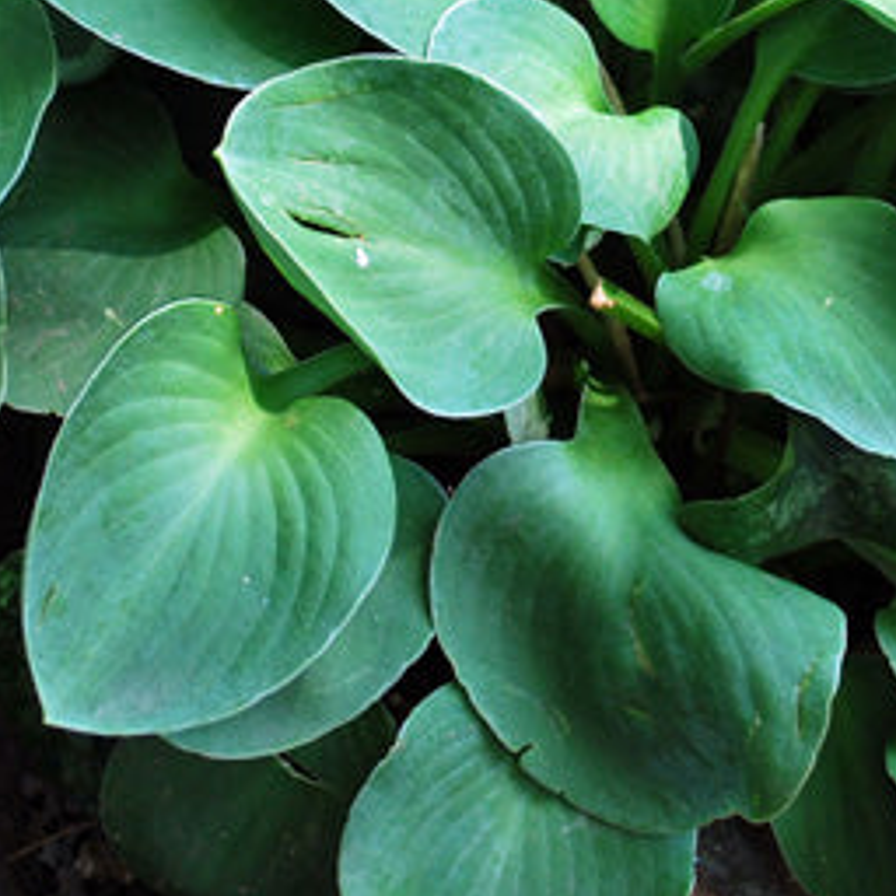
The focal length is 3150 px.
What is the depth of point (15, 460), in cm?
86.9
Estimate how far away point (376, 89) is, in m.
0.705
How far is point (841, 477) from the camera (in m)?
0.753
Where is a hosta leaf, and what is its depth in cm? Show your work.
Pixel: (197, 530)
Edges: (106, 733), (278, 341)
Size in pixels = √((278 − 106)² + (733 − 341)²) = 428 px
Physical size ≈ 9.6 cm
Depth = focal length × physical size ÷ size in pixels = 3150 × 9.6 ÷ 428 = 70.7 cm
